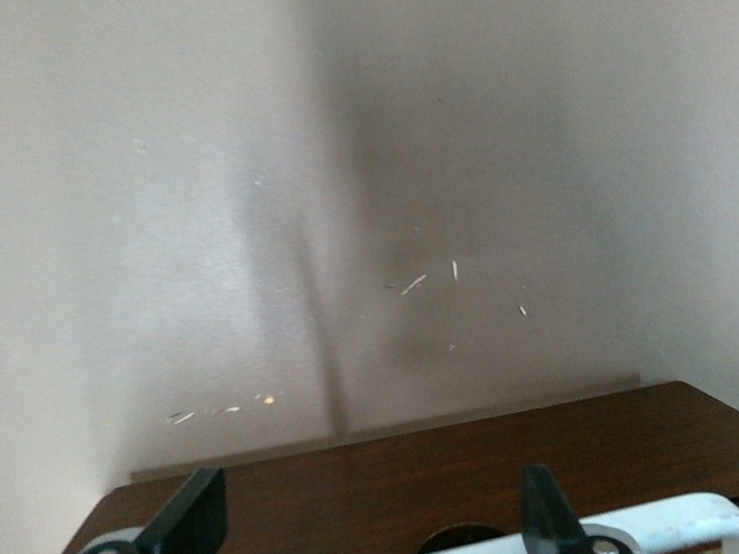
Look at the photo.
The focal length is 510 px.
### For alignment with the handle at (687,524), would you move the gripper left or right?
right

